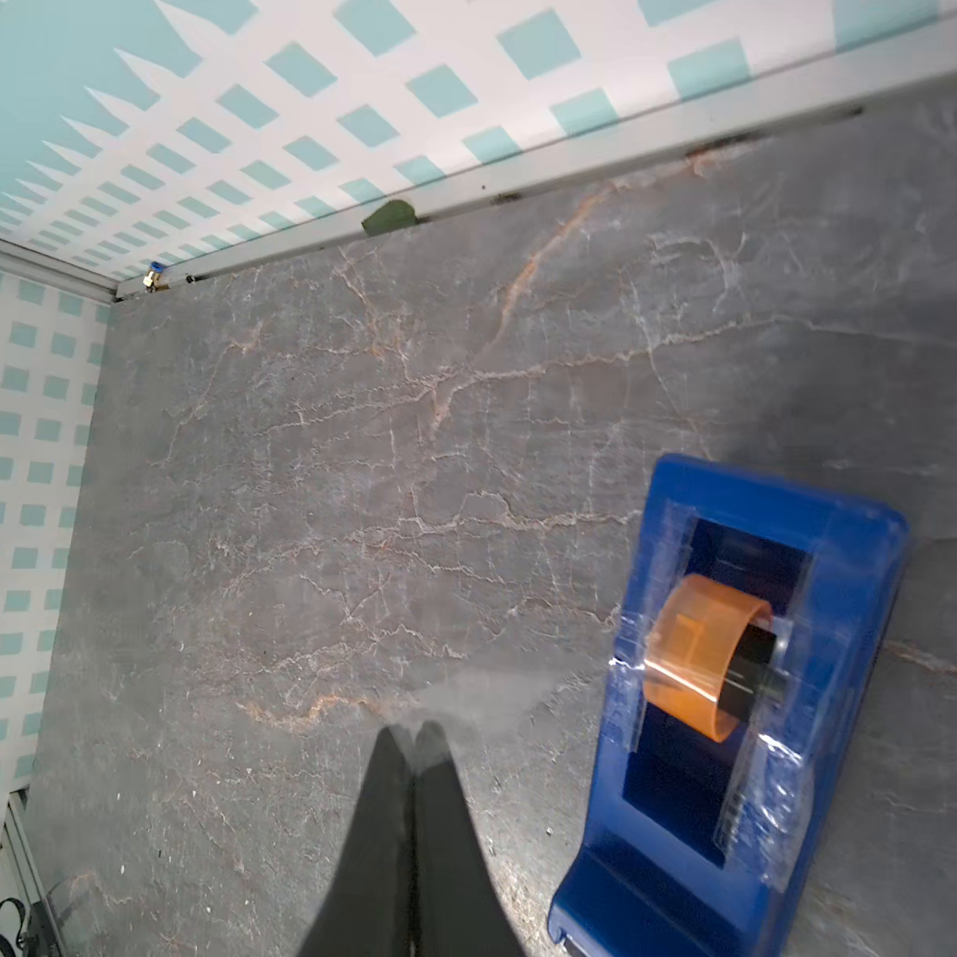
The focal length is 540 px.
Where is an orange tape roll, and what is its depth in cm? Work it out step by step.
Pixel: (704, 663)
Opposite edges: (679, 718), (724, 584)
Size in pixels = sqrt((724 - 679)**2 + (718 - 584)**2) = 141 px
Physical size ~ 3.7 cm
Depth = focal length * physical size / size in pixels = 540 * 3.7 / 141 = 14.2 cm
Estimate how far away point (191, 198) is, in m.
0.484
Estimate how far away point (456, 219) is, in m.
0.323
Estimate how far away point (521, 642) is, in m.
0.259
